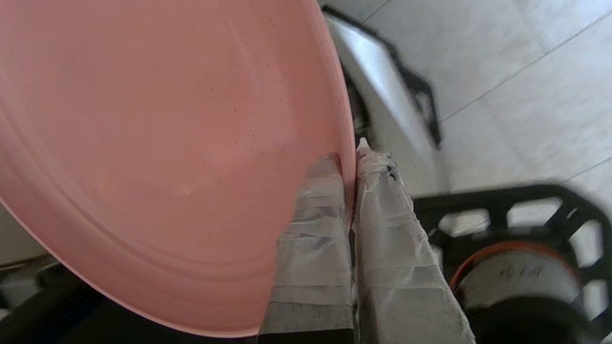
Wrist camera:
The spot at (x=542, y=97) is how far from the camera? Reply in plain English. It's roughly 103 centimetres from the lens.
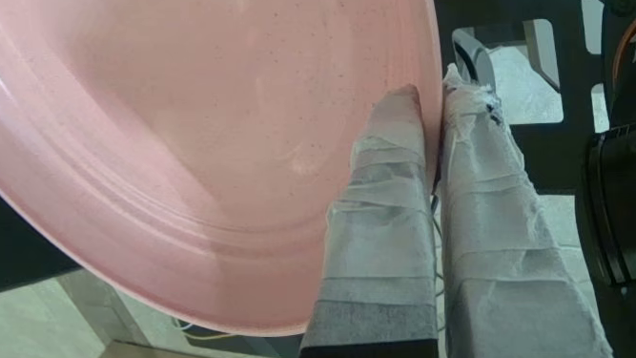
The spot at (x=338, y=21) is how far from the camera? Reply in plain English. It's roughly 17 centimetres from the lens.
